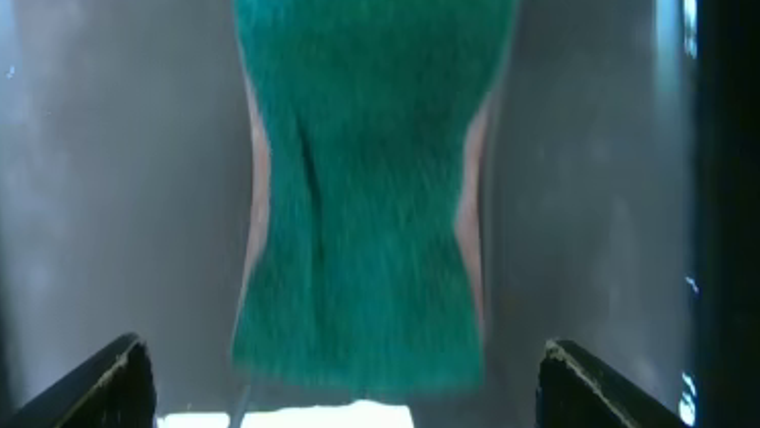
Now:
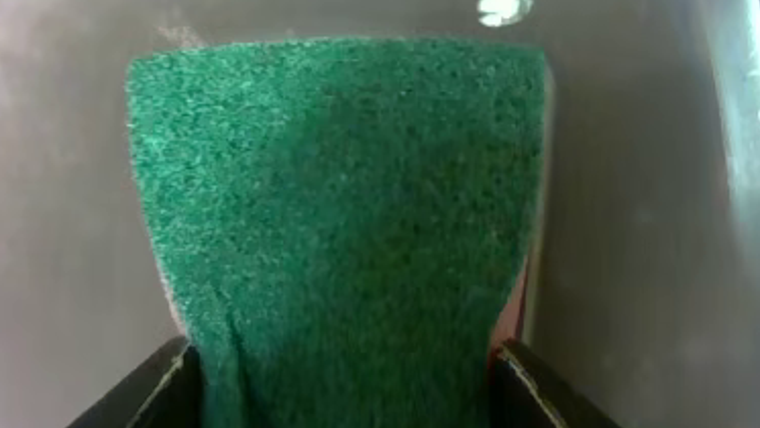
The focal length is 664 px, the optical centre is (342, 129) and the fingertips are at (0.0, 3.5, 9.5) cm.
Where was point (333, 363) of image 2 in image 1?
[364, 134]
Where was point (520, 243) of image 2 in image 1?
[493, 72]
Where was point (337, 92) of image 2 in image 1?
out of view
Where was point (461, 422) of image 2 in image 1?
[449, 179]
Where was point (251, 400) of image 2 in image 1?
[311, 164]
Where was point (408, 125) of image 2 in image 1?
out of view
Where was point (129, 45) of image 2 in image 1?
out of view
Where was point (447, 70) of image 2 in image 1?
out of view
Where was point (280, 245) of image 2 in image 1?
[336, 68]
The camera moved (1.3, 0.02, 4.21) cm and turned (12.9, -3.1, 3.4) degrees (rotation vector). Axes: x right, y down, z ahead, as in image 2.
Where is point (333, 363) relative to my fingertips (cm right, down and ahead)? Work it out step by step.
In image 1: (364, 134)
Lens distortion: small
Corrected for the turn = (364, 134) rotated by (-12.9, 3.1, -3.4) degrees = (406, 284)
Shift in y = 284 - 363 = -79 px
Pixels from centre = 284 - 129 = 155 px
Depth = (focal length · move down - pixels from centre · move ahead) / shift = (664 · 0.02 - 155 · 4.21) / (-79) = (13.28 - 652.55) / (-79) = -639.27 / (-79) = 8.1 cm
Right of the camera = (x - centre x) · depth / focal length = (333 - 342) · 8.1 / 664 = -0.1 cm
Down from the camera = (y - centre y) · depth / focal length = (363 - 129) · 8.1 / 664 = 2.9 cm
Offset = (right, down, depth) - fingertips = (-0.1, 2.9, 8.1) - (0.0, 3.5, 9.5) = (-0.1, -0.6, -1.4) cm
Between the fingers? maybe
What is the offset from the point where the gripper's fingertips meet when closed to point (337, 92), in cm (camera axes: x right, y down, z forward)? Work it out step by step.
In image 1: out of view, so can't triangulate
Depth by eye ≈ 8.4 cm
Right of the camera = (x - centre x) · depth / focal length = (337 - 342) · 8.4 / 664 = -0.1 cm
Down from the camera = (y - centre y) · depth / focal length = (92 - 129) · 8.4 / 664 = -0.5 cm
Offset = (right, down, depth) - fingertips = (-0.1, -0.5, 8.4) - (0.0, 3.5, 9.5) = (-0.1, -4.0, -1.1) cm
Between the fingers? no
